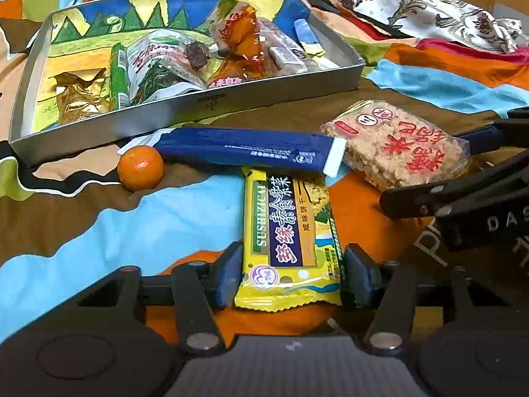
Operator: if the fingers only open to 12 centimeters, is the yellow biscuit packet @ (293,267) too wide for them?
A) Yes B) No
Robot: B) No
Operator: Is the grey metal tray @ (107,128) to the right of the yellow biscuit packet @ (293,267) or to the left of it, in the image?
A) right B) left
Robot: B) left
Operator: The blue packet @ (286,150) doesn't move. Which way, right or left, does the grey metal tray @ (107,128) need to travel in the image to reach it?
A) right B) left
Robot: A) right
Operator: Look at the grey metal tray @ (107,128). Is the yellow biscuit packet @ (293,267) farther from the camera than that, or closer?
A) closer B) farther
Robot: A) closer
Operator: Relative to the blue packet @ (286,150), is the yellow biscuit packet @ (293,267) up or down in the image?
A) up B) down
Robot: B) down
